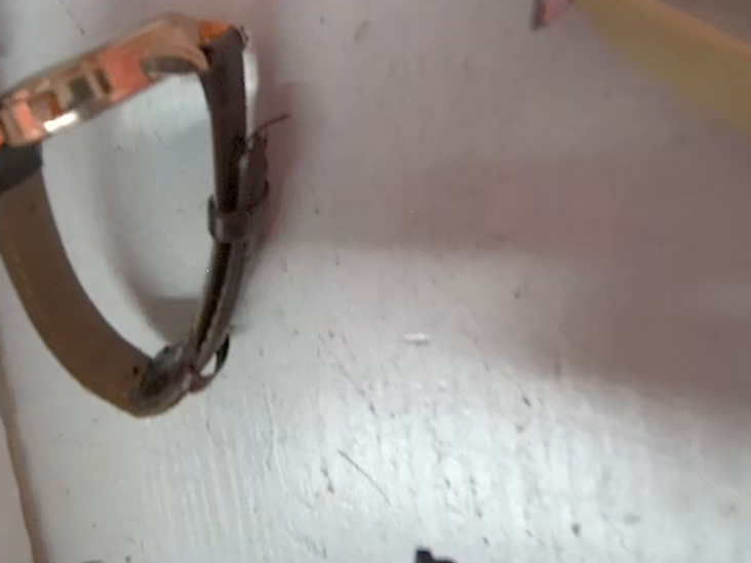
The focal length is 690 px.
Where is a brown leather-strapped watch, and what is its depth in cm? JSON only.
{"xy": [176, 44], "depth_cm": 11.2}
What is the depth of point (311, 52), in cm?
12.8
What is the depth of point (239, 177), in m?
0.126
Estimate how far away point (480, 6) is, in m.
0.113
